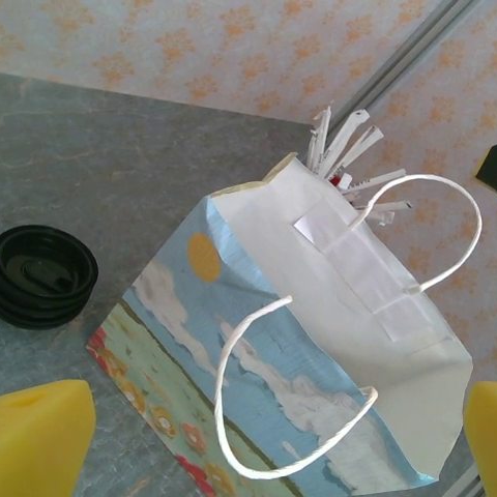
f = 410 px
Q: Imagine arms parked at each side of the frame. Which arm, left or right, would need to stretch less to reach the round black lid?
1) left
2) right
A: 1
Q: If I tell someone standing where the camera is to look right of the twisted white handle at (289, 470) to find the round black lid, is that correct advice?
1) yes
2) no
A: 2
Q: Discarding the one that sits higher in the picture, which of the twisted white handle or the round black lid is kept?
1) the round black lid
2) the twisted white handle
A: 2
